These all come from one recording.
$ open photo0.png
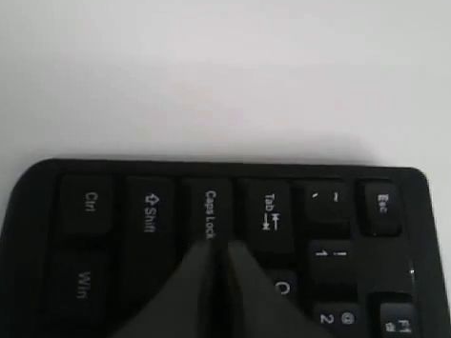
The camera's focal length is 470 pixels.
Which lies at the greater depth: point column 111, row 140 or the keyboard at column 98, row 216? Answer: point column 111, row 140
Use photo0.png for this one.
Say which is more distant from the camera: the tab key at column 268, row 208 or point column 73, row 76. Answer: point column 73, row 76
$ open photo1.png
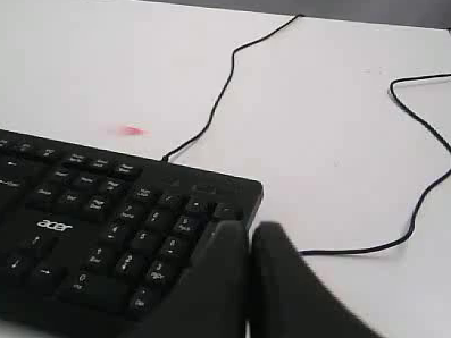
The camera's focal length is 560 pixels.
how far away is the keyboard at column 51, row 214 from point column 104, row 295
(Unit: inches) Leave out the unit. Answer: 3.0
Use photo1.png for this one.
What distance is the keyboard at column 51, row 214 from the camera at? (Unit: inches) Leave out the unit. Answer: 14.1
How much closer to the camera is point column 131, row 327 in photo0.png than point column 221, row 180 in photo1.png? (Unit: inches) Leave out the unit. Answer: 12.3
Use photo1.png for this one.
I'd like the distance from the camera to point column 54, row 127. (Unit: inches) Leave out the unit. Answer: 18.8
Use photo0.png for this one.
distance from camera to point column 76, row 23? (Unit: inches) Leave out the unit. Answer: 7.3
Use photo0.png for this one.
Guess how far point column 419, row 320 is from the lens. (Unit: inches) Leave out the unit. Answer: 5.8
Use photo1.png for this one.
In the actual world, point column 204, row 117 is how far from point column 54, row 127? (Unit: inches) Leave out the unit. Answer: 5.0
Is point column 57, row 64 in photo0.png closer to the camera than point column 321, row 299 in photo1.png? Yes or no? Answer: No.
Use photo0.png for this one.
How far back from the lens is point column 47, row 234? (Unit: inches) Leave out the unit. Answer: 5.6
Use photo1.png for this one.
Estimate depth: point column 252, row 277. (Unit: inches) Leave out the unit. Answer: 3.9
